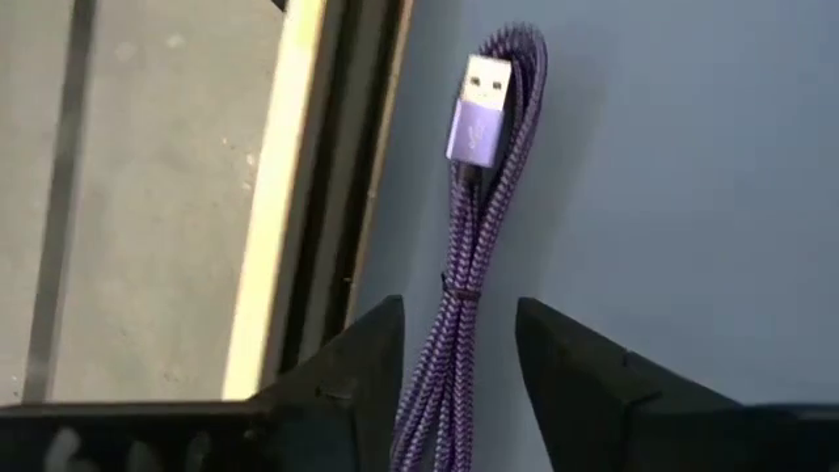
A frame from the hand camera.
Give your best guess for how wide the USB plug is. 0.6 in
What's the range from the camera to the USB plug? 5.2 in
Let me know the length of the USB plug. 1.4 in
